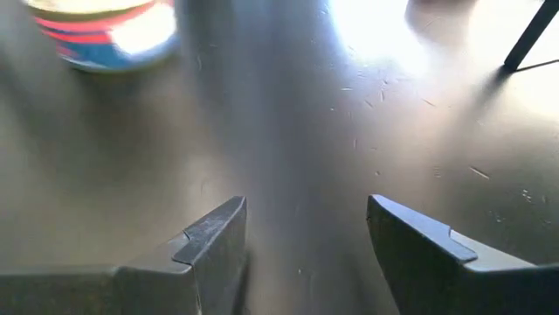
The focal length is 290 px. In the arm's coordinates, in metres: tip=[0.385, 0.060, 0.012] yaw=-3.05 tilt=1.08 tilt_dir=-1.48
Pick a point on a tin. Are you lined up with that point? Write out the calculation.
Tin: pixel (104, 31)
Where the gripper would land if it went straight down: (307, 235)
Gap right in the image ≈ -0.125 m
Gap up in the image ≈ 0.119 m
Image right, in the arm's axes = (cos(yaw), sin(yaw)) = (cos(-3.05), sin(-3.05)) = (-0.996, -0.091)
Image up, in the arm's axes = (-sin(yaw), cos(yaw)) = (0.091, -0.996)
Move = gap right · image right + gap up · image up = -0.125 · (-0.996, -0.091) + 0.119 · (0.091, -0.996) = (0.135, -0.107) m
Goal = tip + move = (0.385, 0.060) + (0.135, -0.107) = (0.520, -0.047) m
Distance to move = √(0.135² + (-0.107)²) = 0.172 m
Lined up (within 0.02 m)? 0.172 ≥ 0.02, so no
